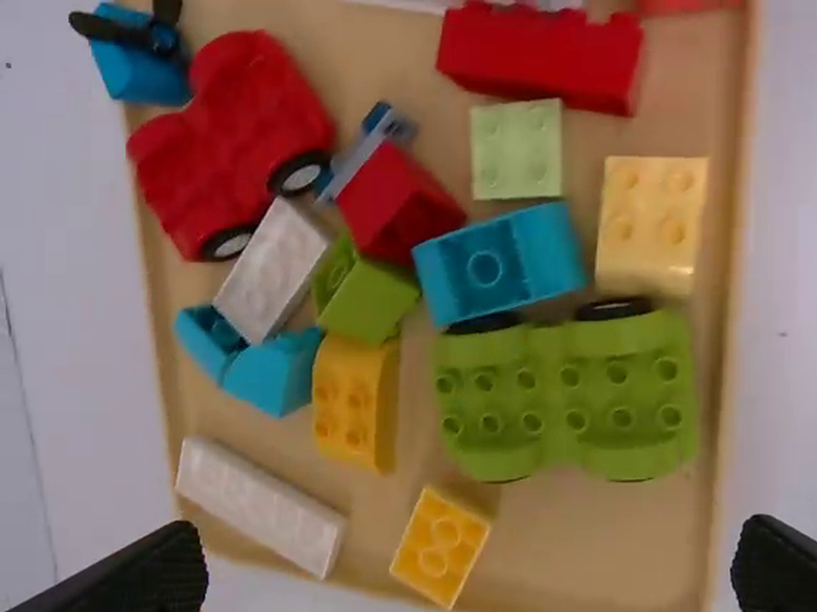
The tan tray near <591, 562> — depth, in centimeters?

23.5 cm

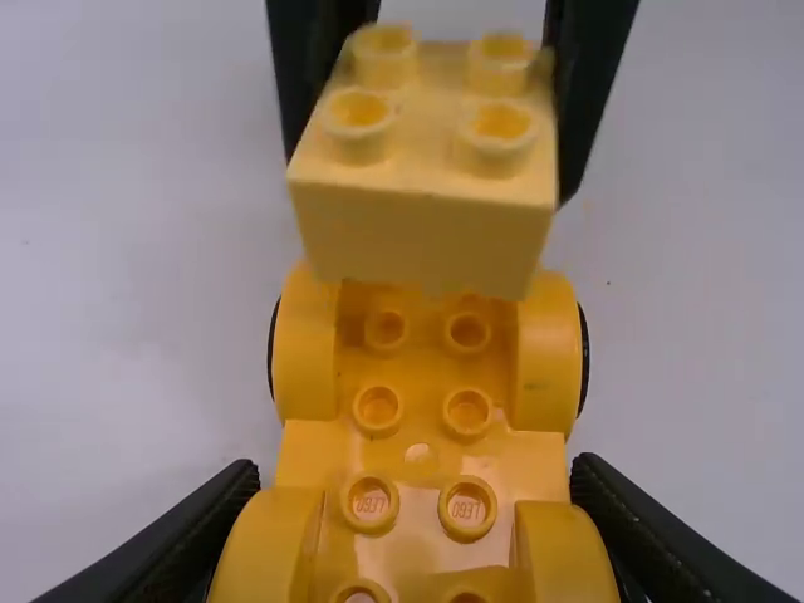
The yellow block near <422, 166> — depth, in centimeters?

6.0 cm

